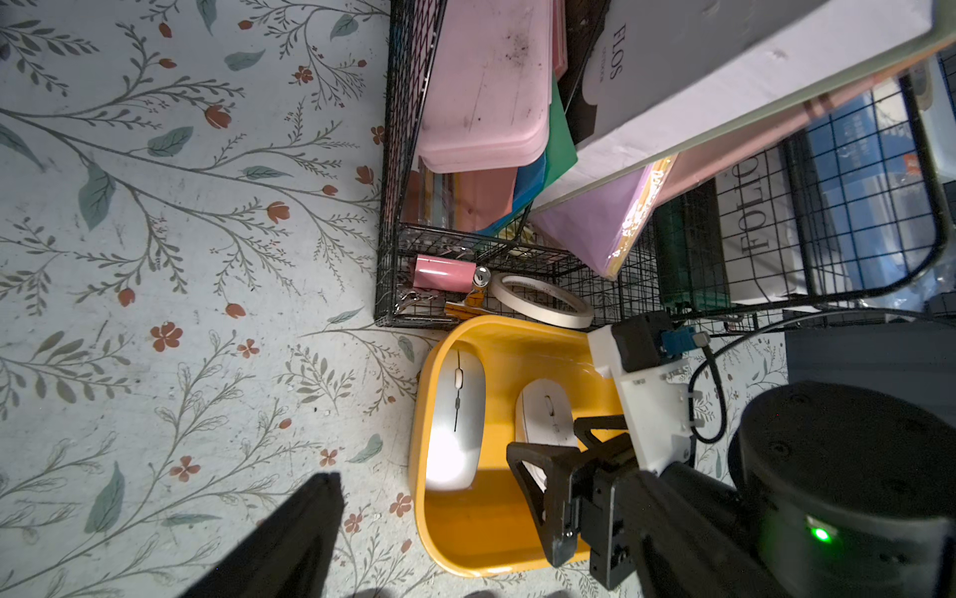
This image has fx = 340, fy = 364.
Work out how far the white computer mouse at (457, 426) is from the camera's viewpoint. ~26.3 centimeters
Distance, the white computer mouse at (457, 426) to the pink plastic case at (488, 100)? ~21.6 centimeters
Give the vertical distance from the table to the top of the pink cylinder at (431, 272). ~4.4 centimeters
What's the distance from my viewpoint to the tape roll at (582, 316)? ~26.4 centimeters
